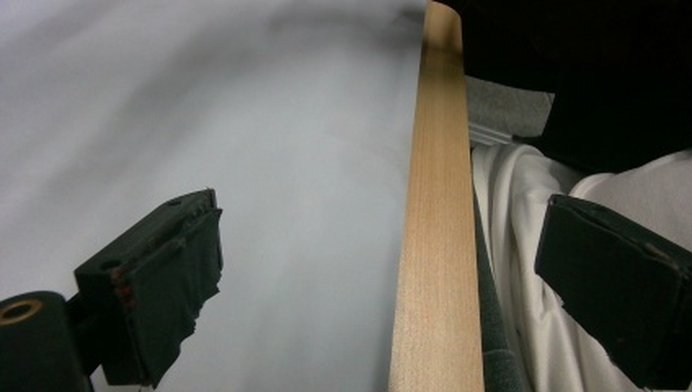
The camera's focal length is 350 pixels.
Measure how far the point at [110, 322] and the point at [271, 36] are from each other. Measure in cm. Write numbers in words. Twenty-two centimetres.
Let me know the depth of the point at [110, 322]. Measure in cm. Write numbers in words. Six centimetres.
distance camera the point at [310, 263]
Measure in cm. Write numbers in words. Fourteen centimetres.
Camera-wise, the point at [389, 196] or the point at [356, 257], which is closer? The point at [356, 257].
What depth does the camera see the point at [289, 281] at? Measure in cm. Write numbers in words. Thirteen centimetres.
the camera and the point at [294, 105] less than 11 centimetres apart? No.
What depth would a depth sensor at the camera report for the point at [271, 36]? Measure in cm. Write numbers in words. Twenty-four centimetres.
